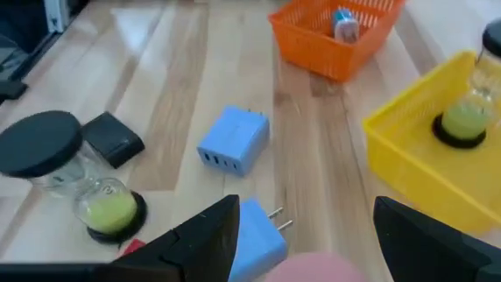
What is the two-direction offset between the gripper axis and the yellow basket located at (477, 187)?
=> Right 0.155 m, down 0.050 m
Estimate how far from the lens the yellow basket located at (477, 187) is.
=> ~0.237 m
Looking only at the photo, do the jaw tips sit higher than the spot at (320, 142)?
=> No
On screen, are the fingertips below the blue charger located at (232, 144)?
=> Yes
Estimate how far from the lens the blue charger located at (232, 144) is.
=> ~0.244 m
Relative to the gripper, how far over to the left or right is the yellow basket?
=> Right 0.155 m
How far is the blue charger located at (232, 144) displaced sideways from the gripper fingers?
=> Left 0.052 m
